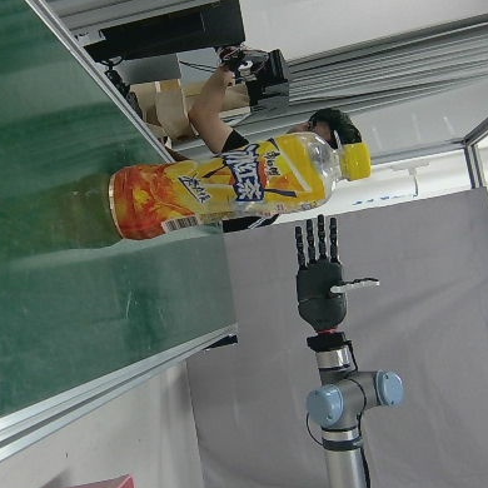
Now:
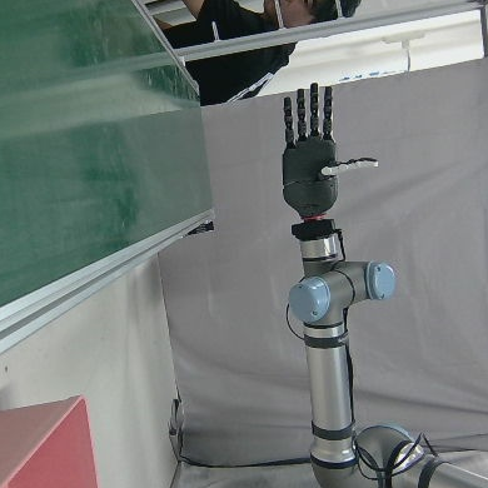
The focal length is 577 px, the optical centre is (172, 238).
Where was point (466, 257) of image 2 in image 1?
[474, 368]
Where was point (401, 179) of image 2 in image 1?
[407, 296]
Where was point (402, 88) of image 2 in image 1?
[401, 215]
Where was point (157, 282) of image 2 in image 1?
[186, 392]
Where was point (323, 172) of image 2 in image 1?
[332, 290]
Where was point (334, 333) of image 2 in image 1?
[349, 436]
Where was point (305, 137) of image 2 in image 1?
[315, 260]
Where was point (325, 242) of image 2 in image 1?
[338, 353]
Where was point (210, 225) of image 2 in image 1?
[234, 339]
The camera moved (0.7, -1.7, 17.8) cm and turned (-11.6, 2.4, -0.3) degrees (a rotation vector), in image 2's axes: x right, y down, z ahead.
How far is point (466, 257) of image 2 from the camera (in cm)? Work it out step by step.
Match in image 1: (474, 368)
Lens distortion: small
Without the rotation = (474, 368) rotated by (11.6, -2.4, 0.3) degrees = (437, 249)
Shift in x = 437 - 466 = -29 px
Pixels from centre = 437 - 172 = 265 px
Depth = (focal length × move right - pixels from centre × move ahead) / shift = (577 × 0.7 - 265 × 17.8) / (-29) = (403.9 - 4717) / (-29) = -4313.1 / (-29) = 148.7 cm
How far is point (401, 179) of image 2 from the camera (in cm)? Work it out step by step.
Match in image 1: (407, 296)
Lens distortion: small
Without the rotation = (407, 296) rotated by (11.6, -2.4, 0.3) degrees = (379, 180)
Shift in x = 379 - 401 = -22 px
Pixels from centre = 379 - 172 = 207 px
Depth = (focal length × move right - pixels from centre × move ahead) / shift = (577 × 0.7 - 207 × 17.8) / (-22) = (403.9 - 3684.6) / (-22) = -3280.7 / (-22) = 149.1 cm
